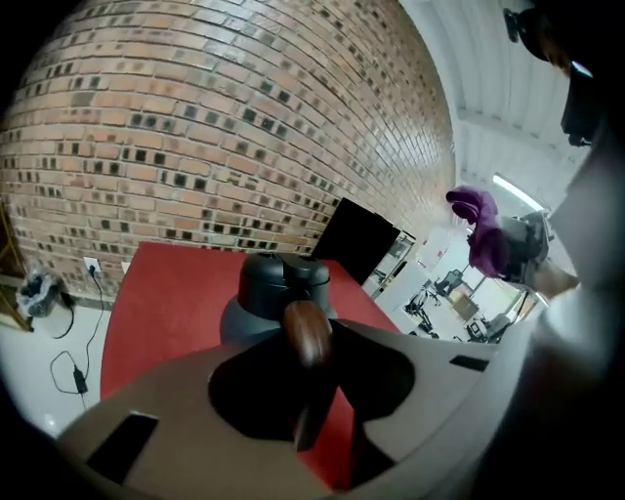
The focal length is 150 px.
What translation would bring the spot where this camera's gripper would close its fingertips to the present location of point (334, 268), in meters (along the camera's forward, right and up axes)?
(0.574, 0.120, -0.058)

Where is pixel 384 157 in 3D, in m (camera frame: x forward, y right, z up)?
(0.825, 0.509, 0.577)

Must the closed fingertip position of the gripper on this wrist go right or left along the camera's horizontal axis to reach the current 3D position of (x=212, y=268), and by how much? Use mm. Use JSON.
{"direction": "left", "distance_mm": 263}

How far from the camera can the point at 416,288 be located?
128.9cm

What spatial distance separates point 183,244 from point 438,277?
15.119 ft

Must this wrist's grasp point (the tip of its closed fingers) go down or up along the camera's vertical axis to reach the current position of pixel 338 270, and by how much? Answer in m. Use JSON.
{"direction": "down", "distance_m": 0.071}

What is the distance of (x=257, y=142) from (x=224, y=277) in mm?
500

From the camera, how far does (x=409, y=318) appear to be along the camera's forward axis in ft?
4.234

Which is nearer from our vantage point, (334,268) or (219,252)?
(219,252)

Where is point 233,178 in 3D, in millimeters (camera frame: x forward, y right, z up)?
(521, -292, 265)

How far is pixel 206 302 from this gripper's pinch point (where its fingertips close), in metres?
0.285

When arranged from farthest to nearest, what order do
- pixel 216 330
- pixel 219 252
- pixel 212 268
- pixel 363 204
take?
pixel 363 204 → pixel 219 252 → pixel 212 268 → pixel 216 330

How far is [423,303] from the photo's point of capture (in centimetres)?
197.0

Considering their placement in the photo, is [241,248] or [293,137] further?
[241,248]

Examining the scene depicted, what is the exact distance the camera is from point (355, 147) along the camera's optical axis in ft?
2.273

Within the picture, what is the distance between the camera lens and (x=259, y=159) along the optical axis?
0.525m

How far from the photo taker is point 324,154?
64.2 cm

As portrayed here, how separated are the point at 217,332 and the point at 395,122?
50.10 inches

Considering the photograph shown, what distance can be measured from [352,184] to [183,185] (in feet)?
2.804

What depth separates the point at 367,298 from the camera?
58.2 cm

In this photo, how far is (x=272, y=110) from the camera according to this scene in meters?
0.429

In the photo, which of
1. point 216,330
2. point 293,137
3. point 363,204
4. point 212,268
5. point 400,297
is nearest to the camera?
point 216,330

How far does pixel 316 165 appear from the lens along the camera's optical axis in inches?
26.01

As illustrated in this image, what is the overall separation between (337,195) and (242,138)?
0.579 m

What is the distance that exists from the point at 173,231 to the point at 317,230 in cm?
77.4

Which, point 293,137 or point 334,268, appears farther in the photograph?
point 334,268

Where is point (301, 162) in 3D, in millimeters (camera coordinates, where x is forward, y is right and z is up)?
(616, -28, 373)
